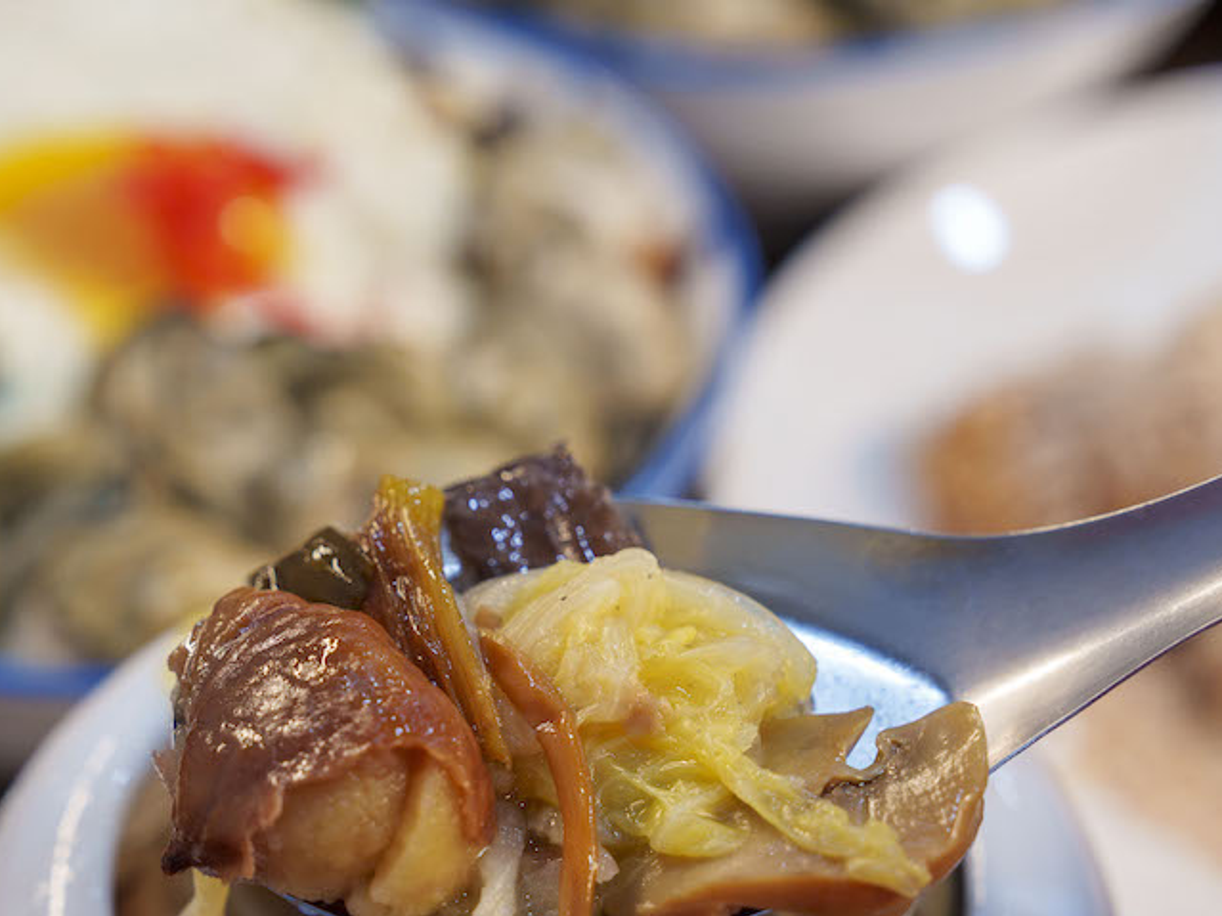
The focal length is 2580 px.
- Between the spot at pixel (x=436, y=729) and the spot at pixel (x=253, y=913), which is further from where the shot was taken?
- the spot at pixel (x=253, y=913)
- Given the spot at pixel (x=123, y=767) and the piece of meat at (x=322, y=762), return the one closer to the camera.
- the piece of meat at (x=322, y=762)
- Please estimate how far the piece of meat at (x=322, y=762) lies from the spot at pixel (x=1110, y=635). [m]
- approximately 0.071 meters
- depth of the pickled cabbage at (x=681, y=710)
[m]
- approximately 0.203 meters
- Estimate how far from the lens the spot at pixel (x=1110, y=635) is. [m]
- approximately 0.218 meters
